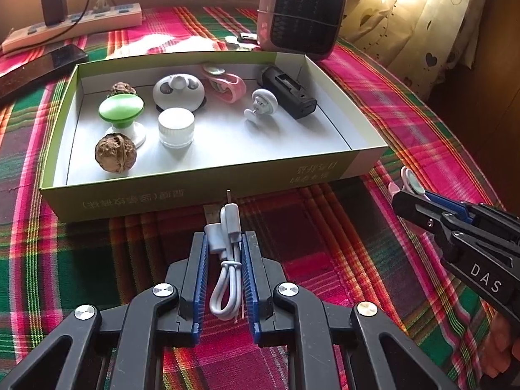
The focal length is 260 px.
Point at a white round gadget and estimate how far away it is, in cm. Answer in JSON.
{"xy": [178, 91], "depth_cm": 20.8}
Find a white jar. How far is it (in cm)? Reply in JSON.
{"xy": [176, 128], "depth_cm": 17.7}
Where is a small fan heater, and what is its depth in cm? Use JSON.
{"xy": [300, 11], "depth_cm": 27.2}
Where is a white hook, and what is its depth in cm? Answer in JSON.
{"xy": [261, 105], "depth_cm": 21.4}
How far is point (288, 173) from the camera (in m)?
0.160
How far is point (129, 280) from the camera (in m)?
0.127
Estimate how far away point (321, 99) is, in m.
0.247
